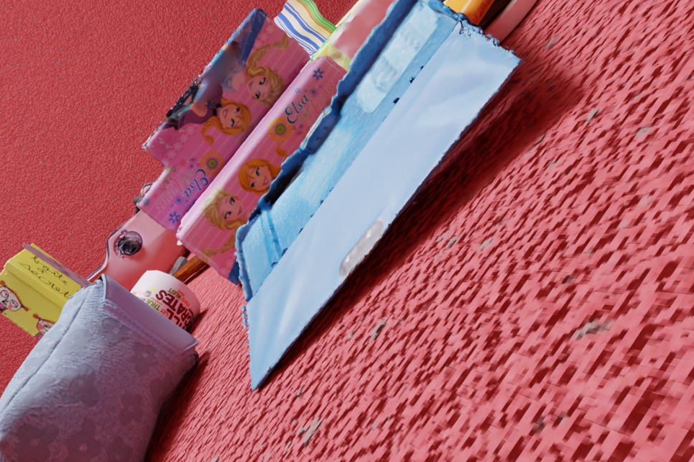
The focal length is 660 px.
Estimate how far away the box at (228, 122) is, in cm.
63.4
